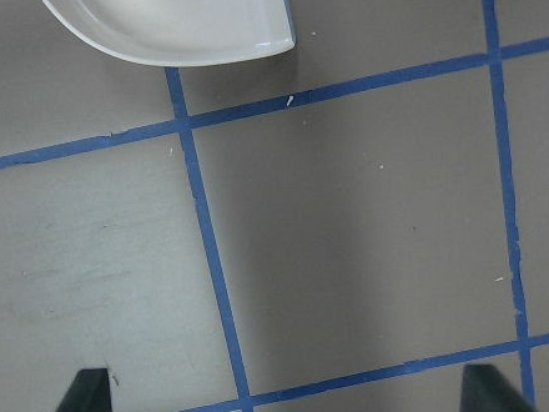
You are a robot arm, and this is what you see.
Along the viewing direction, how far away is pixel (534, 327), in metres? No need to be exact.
0.49m
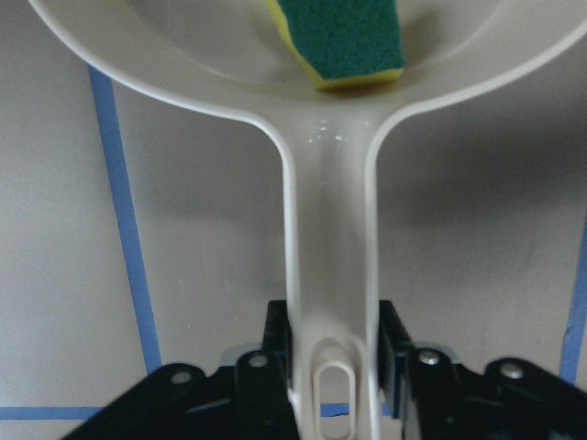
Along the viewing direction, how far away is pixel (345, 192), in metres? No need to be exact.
0.15m
